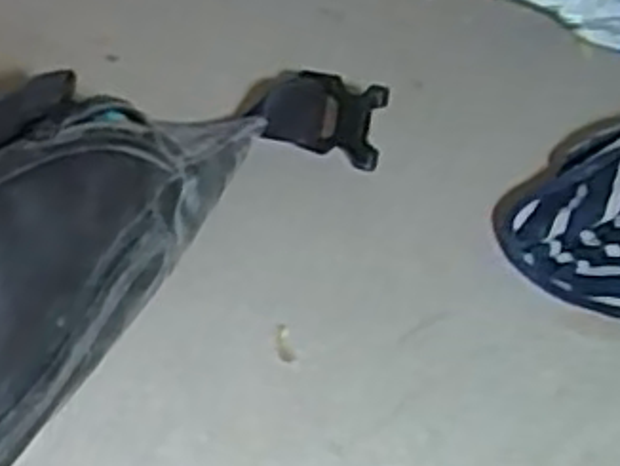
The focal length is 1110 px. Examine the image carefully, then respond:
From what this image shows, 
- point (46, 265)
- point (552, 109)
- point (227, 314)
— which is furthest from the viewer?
point (552, 109)

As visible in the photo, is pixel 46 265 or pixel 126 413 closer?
pixel 46 265

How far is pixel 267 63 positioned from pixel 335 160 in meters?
0.120

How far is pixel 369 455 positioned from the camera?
48.3 cm

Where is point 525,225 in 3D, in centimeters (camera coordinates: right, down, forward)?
(11.5, -0.4, 59.1)

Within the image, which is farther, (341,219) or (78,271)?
(341,219)

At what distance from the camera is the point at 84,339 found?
465 millimetres

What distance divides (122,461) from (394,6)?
0.456m

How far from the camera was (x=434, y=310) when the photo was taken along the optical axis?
55.6 centimetres

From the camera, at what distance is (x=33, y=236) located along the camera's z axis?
1.440 feet

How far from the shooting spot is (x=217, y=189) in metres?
0.563

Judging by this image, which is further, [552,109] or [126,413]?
[552,109]

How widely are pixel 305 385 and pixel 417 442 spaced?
0.058 meters

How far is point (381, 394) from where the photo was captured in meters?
0.510

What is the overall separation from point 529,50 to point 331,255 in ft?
0.869

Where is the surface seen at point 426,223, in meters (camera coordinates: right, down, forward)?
(0.064, -0.005, 0.611)

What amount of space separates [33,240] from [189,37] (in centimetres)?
37.0

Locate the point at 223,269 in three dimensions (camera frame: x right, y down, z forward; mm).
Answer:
(-45, 19, 573)

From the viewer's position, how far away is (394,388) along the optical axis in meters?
0.514

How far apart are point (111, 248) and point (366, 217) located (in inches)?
6.96

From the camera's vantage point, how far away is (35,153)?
1.489 feet

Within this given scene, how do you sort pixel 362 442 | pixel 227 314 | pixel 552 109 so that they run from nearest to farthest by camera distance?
pixel 362 442 → pixel 227 314 → pixel 552 109

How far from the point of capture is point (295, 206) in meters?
0.618
